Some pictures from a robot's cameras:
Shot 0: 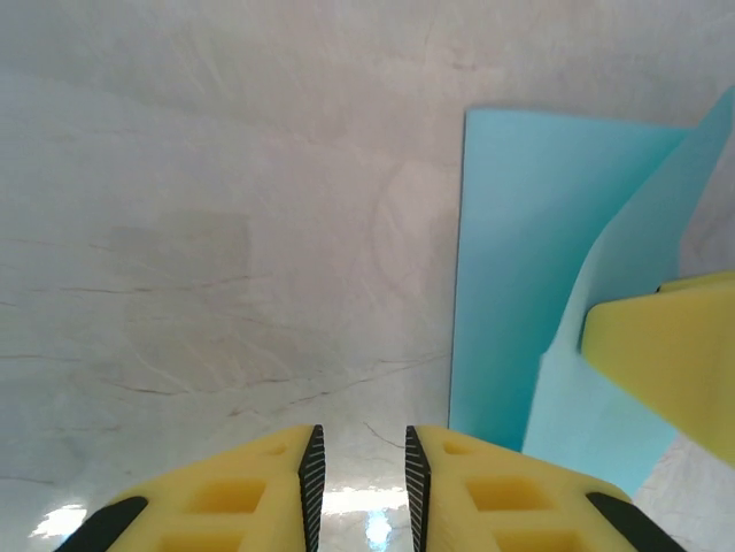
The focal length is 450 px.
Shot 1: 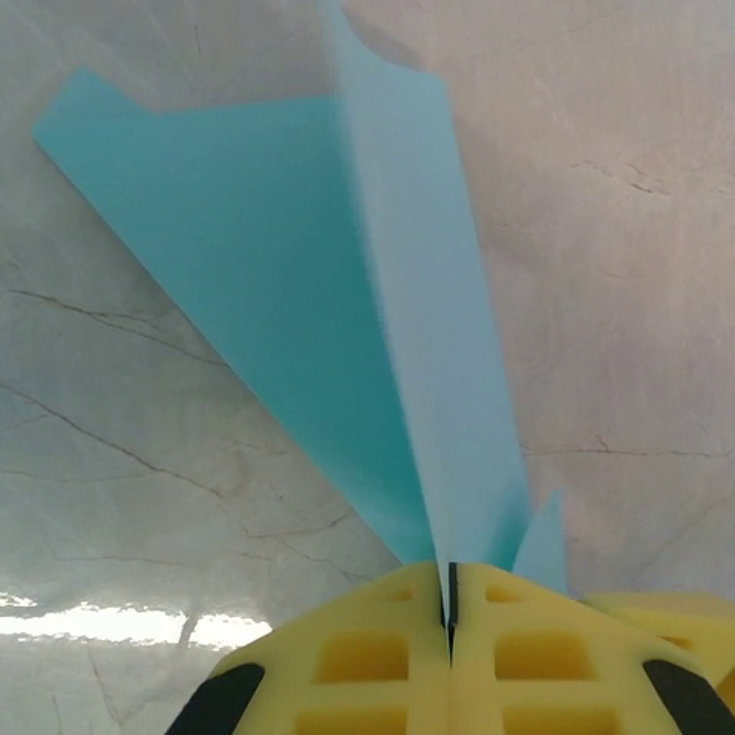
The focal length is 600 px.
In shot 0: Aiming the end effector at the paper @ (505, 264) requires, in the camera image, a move up.
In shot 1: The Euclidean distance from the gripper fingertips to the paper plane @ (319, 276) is 77 millimeters.
